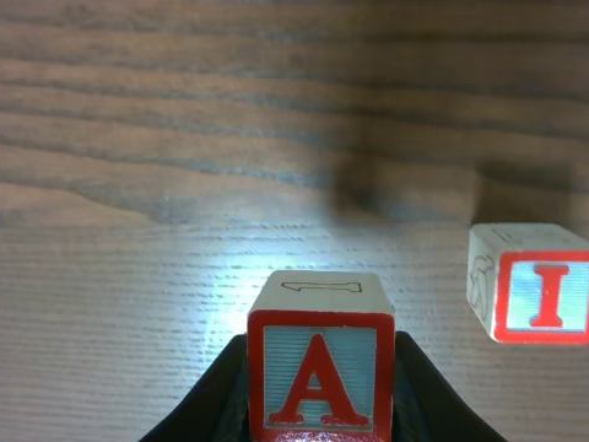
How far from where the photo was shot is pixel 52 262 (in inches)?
6.75

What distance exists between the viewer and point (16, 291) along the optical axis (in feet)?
0.583

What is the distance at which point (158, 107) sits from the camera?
149mm

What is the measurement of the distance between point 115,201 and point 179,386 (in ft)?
0.275

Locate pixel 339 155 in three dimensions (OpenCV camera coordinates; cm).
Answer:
(1.6, -2.4, 14.3)

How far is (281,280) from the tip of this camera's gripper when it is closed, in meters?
0.022

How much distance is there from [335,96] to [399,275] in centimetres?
7.0

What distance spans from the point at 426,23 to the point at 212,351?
0.489 ft

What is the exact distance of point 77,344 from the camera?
17.9 centimetres

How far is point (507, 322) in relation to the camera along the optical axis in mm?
116

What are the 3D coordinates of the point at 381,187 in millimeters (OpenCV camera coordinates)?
(31, -12, 143)

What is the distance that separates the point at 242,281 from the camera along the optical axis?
0.160 metres

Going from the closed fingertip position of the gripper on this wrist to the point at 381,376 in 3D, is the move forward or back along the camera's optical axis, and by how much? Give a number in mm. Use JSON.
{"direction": "back", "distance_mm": 19}

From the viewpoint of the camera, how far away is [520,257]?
0.365 ft

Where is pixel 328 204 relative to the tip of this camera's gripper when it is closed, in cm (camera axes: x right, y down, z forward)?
(0.8, -4.0, 5.3)

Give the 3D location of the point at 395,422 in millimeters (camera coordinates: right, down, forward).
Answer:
(16, 31, 60)

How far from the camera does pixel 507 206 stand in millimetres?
137

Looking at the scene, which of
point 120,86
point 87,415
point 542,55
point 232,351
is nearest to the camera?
point 232,351

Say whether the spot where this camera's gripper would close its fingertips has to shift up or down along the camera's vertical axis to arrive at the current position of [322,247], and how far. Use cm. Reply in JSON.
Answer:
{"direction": "up", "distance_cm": 2.4}

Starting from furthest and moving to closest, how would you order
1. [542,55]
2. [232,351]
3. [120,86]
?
[120,86], [542,55], [232,351]

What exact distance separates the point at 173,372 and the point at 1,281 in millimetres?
84

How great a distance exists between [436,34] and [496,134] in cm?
3.9

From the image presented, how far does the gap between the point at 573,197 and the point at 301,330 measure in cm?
11.5

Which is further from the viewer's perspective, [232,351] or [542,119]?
[542,119]

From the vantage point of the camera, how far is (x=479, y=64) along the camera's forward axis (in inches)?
5.06

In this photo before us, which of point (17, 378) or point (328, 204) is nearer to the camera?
point (328, 204)

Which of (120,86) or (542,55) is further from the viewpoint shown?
(120,86)
